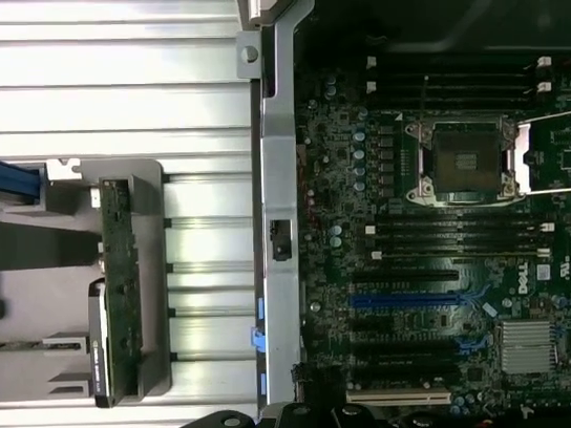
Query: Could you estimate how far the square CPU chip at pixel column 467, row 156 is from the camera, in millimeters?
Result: 347 mm.
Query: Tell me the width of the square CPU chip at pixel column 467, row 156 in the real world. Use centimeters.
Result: That'd be about 6 cm.
